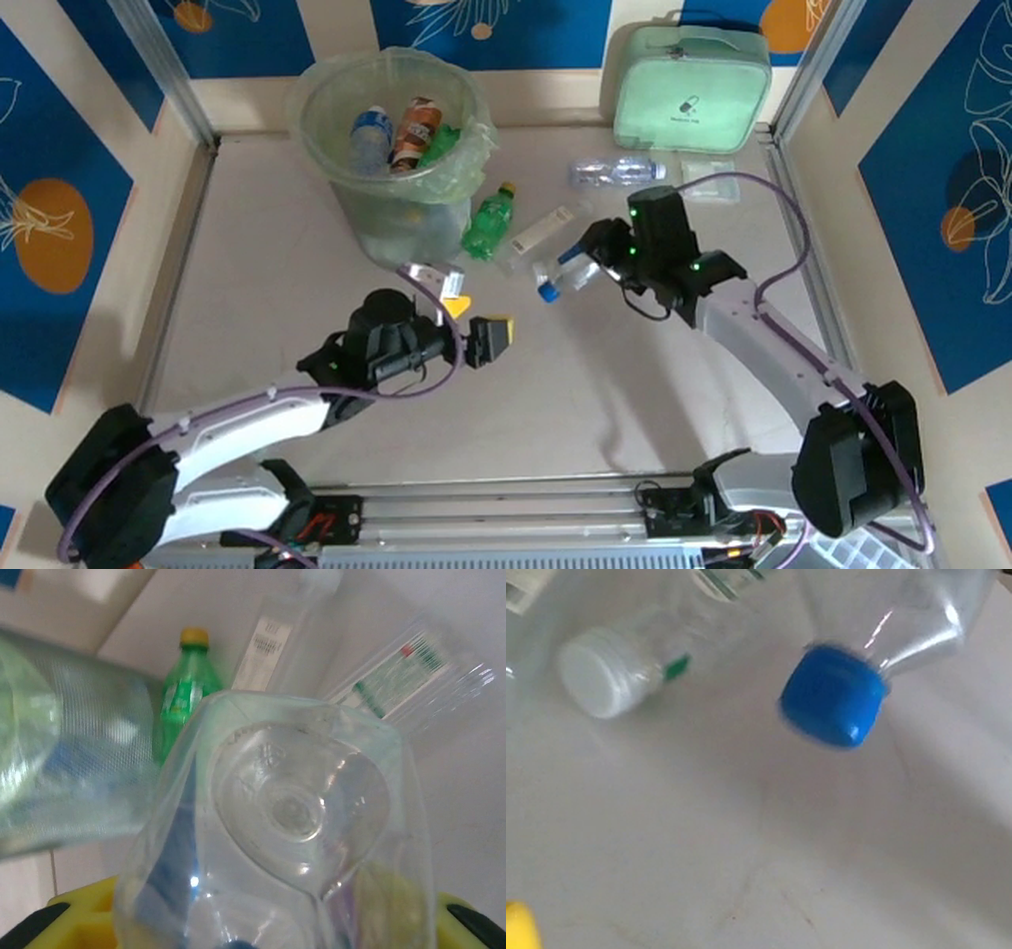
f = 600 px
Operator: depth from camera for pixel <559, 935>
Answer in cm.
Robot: Roughly 24.3 cm.
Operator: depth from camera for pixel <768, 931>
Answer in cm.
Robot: Roughly 27.7 cm.
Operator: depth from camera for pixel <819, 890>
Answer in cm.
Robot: Roughly 29.9 cm.
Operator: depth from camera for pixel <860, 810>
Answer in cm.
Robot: Roughly 33.9 cm.
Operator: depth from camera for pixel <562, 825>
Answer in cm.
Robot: Roughly 26.7 cm.
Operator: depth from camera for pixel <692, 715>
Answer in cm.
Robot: Roughly 32.7 cm.
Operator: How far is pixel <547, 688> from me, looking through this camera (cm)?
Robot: Roughly 30.1 cm.
